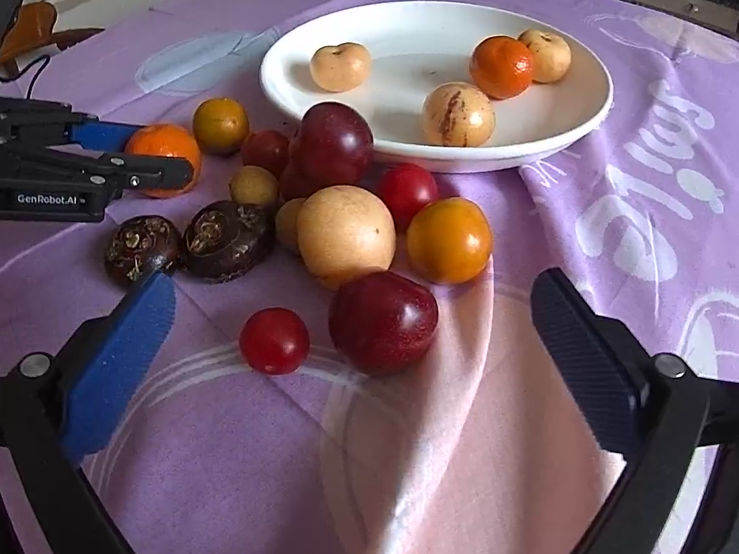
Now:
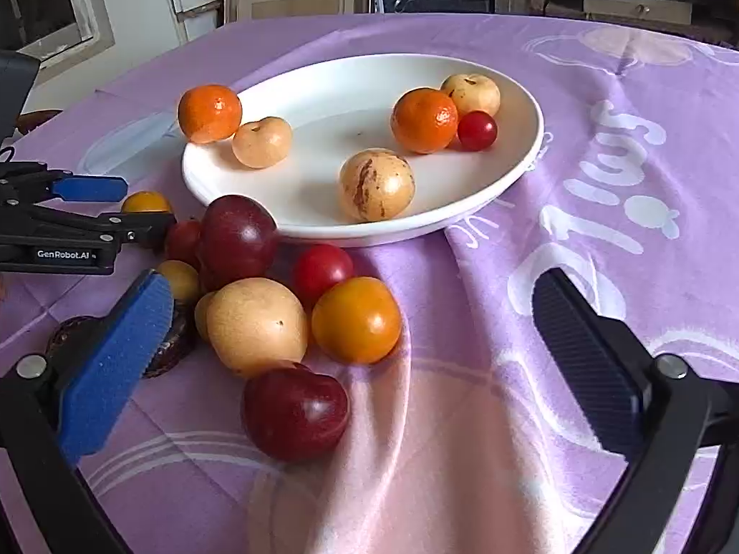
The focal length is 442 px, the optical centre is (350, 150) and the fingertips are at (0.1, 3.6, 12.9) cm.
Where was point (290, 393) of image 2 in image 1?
[388, 299]
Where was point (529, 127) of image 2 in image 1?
[599, 89]
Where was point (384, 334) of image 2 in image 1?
[478, 253]
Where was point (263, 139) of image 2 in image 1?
[345, 63]
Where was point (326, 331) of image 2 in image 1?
[422, 245]
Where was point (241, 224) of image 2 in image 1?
[343, 130]
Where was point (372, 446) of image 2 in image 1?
[458, 360]
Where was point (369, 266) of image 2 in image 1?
[452, 191]
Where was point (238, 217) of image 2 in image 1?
[341, 122]
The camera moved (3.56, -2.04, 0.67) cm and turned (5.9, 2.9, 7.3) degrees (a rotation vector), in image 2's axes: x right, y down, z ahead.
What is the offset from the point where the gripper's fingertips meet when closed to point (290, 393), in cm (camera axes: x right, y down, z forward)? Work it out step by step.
Same point in image 1: (388, 299)
Lens distortion: too large to triangulate
Depth by eye ≈ 13.7 cm
Right of the camera ≈ -2.1 cm
Down from the camera ≈ 8.5 cm
From the fingertips = (right, down, depth) - fingertips = (-2.1, 8.5, 13.7) - (0.1, 3.6, 12.9) = (-2.2, 4.9, 0.8) cm
If I closed now, would that point be between the fingertips? no
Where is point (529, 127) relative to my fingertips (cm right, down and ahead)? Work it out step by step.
Same point in image 1: (599, 89)
Lens distortion: too large to triangulate
Depth by eye ≈ 27.6 cm
Right of the camera ≈ 11.9 cm
Down from the camera ≈ -1.5 cm
From the fingertips = (right, down, depth) - fingertips = (11.9, -1.5, 27.6) - (0.1, 3.6, 12.9) = (11.8, -5.1, 14.7) cm
If I closed now, would that point be between the fingertips? no
